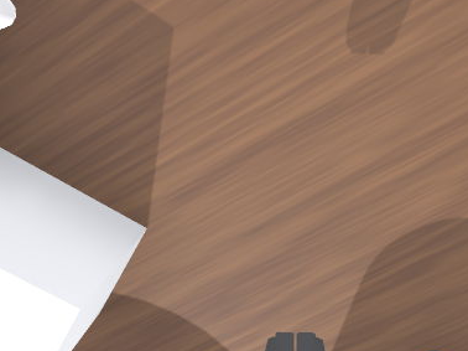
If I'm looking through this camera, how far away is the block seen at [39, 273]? Roughly 0.138 metres.
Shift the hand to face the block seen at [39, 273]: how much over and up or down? 0.081 metres to the left; 0.018 metres up.
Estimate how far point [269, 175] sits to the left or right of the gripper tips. 0.011 metres to the left.
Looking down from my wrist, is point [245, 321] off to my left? Yep.
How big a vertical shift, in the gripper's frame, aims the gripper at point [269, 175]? 0.032 metres up.
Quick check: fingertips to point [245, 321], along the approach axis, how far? Roughly 0.062 metres.
